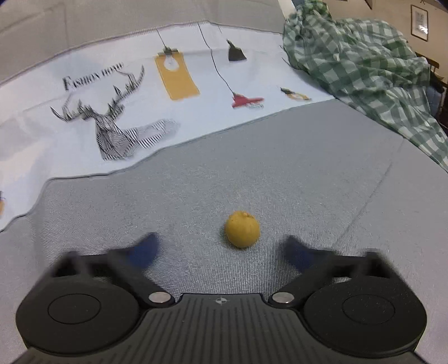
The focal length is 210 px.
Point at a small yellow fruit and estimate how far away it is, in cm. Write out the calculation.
Location: (242, 229)
Opposite edges: (225, 220), (258, 240)
Size in the image = √((258 − 225)² + (240 − 220)²) = 39 px
Real size ≈ 2.7 cm
Depth = focal length × real size ÷ size in the image = 210 × 2.7 ÷ 39 = 14.5 cm
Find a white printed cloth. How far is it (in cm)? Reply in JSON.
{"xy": [84, 92], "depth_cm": 29.5}
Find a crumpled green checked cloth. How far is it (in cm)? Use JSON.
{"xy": [363, 72], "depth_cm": 40.6}
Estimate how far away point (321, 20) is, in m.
0.493
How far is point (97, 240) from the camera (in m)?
0.138
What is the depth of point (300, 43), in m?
0.544
